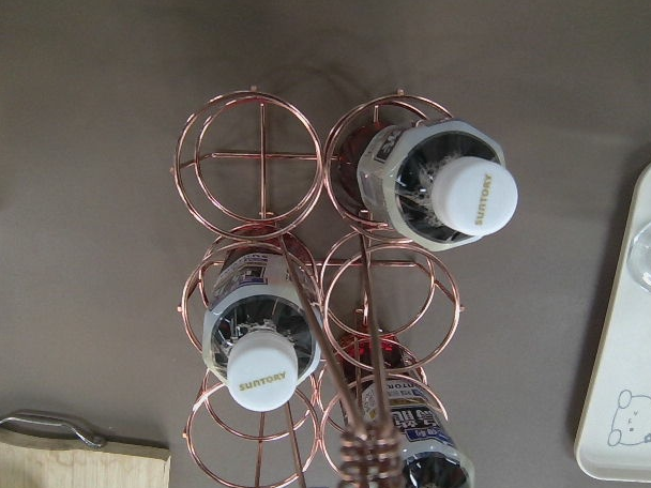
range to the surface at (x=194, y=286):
0.42 metres
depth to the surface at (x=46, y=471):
0.45 metres
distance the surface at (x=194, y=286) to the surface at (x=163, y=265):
0.03 metres
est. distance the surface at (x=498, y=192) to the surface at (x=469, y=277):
0.25 metres
